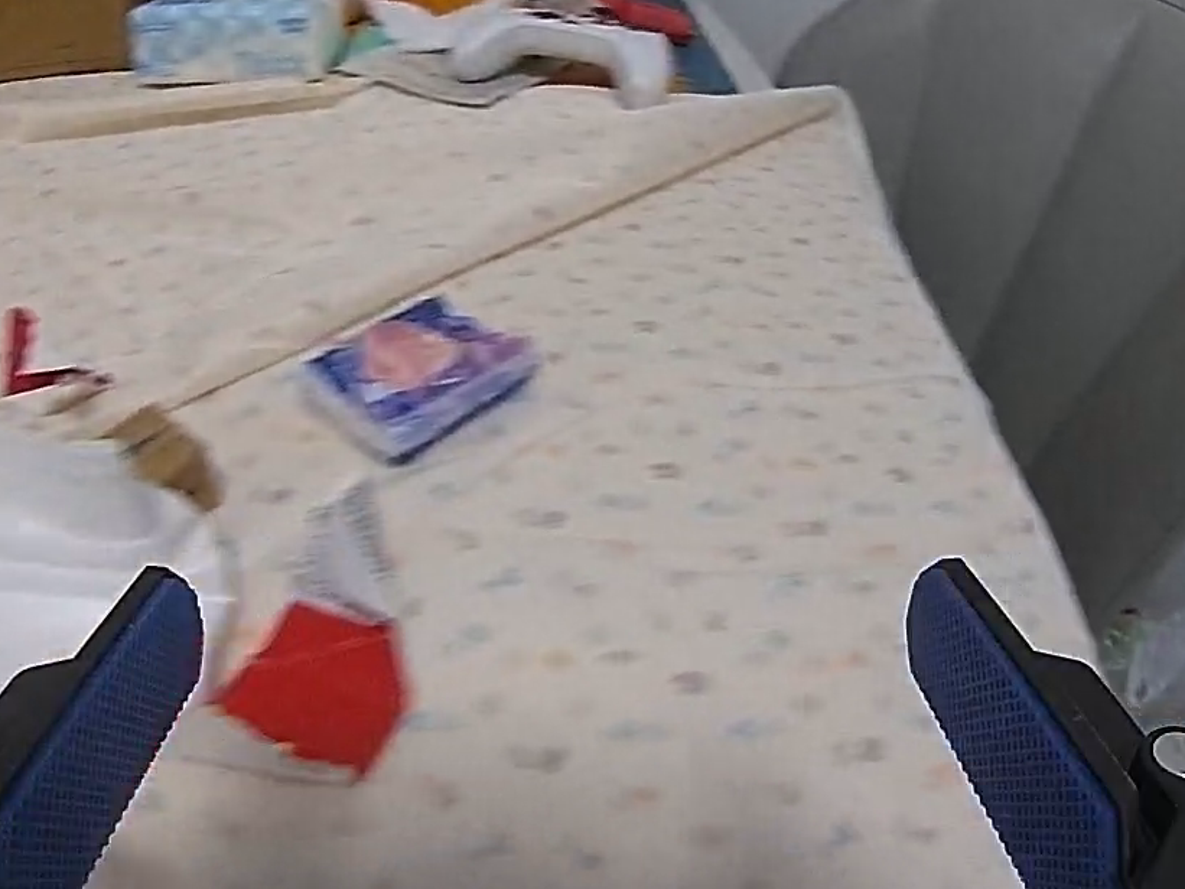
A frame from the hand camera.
**Question:** If the picture were gradually cropped from its right side, which of the white controller or the blue packet located at (420, 374) would survive longer?
**Answer:** The blue packet

**Question:** If the white controller rolls and bumps the blue packet located at (420, 374), does the blue packet located at (420, 374) get pushed left or right as the camera sees it?
**Answer:** Left

**Question:** In normalised coordinates running from -1 at the left edge to +1 at the right edge, is the white plastic bag located at (45, 554)'s horizontal coordinate negative or positive?
**Answer:** Negative

**Question:** Would swinging the camera right bring the tissue box located at (233, 26) closer to the middle of the image?
**Answer:** No

